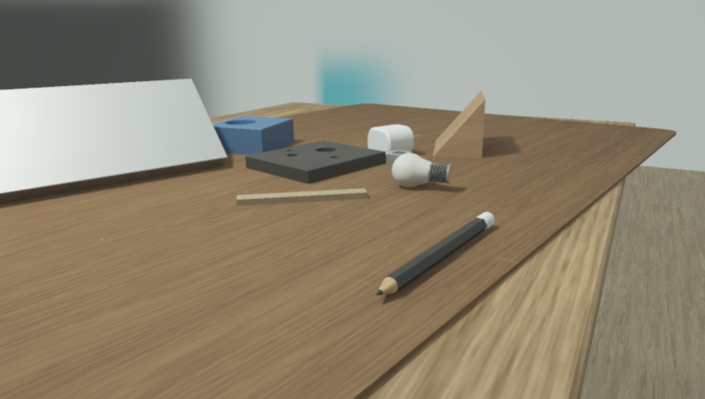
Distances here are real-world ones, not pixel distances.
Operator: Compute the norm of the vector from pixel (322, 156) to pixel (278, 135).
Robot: 9.3 cm
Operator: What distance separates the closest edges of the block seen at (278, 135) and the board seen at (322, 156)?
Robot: 2.6 cm
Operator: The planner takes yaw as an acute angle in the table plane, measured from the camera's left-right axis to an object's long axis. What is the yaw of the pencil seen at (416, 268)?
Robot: 54°
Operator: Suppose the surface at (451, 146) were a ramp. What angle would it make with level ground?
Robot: 89°
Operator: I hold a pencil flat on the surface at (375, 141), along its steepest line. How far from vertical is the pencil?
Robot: 0°
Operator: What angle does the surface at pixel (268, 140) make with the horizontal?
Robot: 90°
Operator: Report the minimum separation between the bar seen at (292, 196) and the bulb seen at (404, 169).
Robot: 2.5 cm
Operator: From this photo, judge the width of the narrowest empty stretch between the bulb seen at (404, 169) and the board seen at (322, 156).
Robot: 4.8 cm
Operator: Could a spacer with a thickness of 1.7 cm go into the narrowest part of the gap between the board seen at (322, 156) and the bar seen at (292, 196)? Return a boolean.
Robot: True
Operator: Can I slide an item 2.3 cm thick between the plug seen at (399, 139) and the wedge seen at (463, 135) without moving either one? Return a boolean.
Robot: False
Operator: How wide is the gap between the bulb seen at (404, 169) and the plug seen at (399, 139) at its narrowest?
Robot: 7.3 cm
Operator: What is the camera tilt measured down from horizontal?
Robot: 17°
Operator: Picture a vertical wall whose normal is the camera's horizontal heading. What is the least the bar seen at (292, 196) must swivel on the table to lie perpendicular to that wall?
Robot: 81°
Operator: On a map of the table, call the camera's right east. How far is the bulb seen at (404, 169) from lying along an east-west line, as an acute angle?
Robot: 23°
